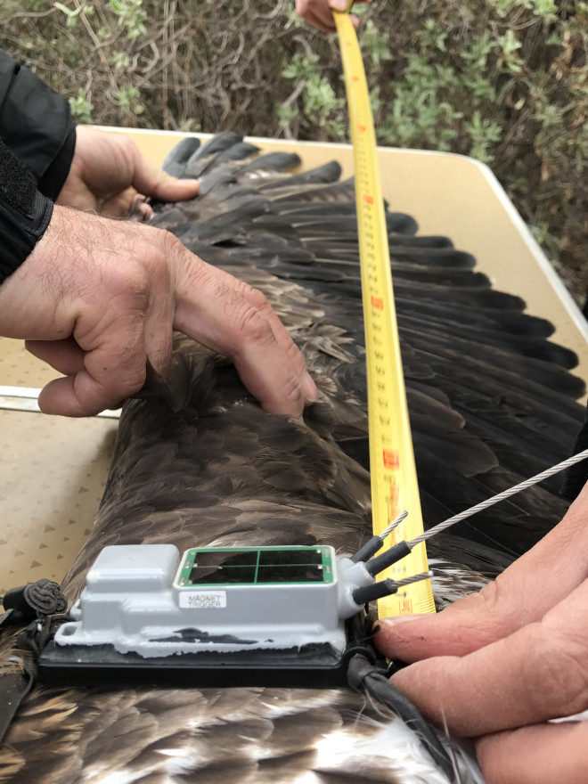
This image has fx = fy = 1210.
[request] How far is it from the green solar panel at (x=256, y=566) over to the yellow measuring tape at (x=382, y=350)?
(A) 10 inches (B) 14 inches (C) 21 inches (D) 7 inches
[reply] (A)
